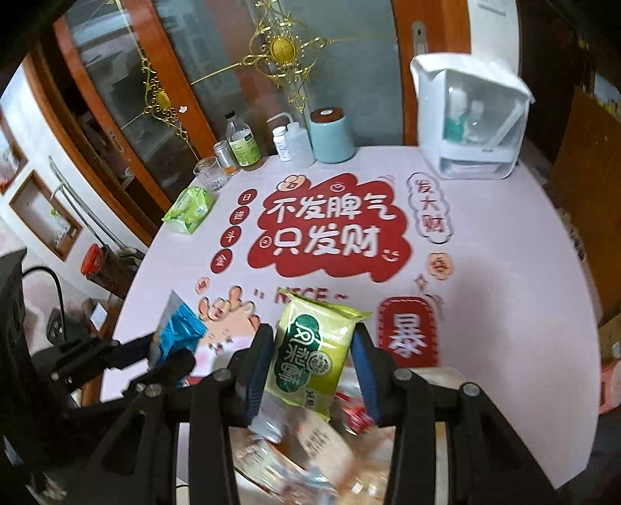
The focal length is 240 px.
- Distance from the spot at (435,264) to the spot at (332,455) in mm? Just the number.
= 337
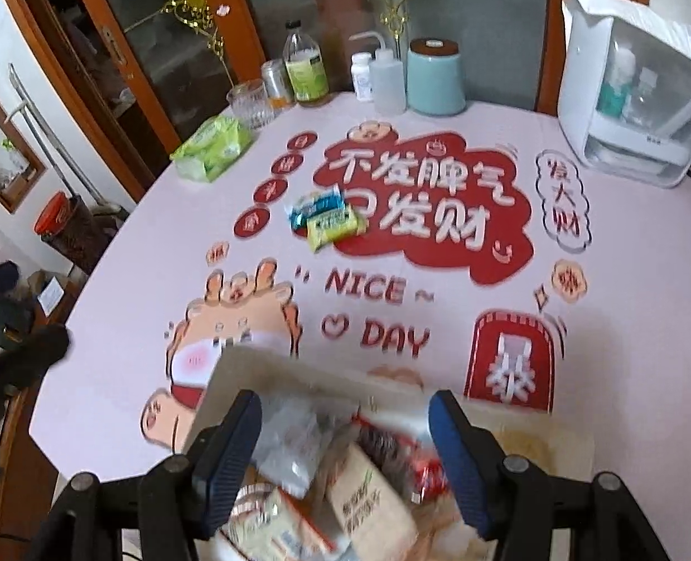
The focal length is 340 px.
- Distance from the spot at (491,394) to the spot at (216,308) in mm? Just the number.
= 335
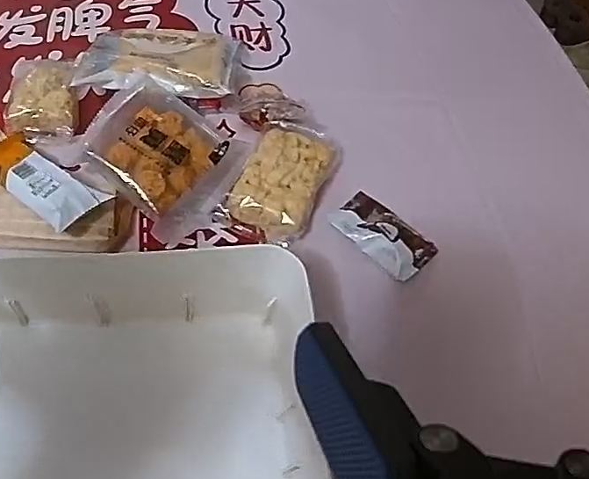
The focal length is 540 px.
- Distance from the spot at (74,409) to the spot at (470,82) in mm? Just the number.
= 485
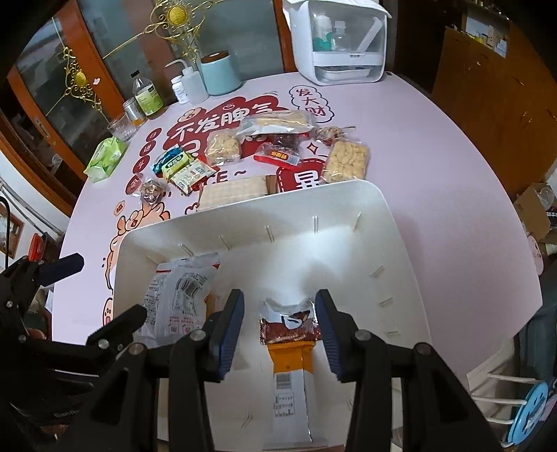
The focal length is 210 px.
- Distance from the spot at (369,175) to the spot at (440,279) in mm? Just the number.
= 199
